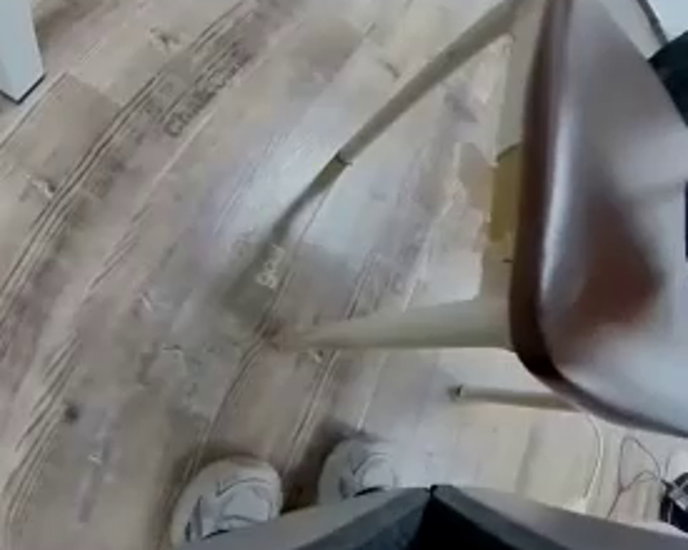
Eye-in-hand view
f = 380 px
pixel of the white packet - Not in the image
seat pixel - (596, 246)
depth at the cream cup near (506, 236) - Not found
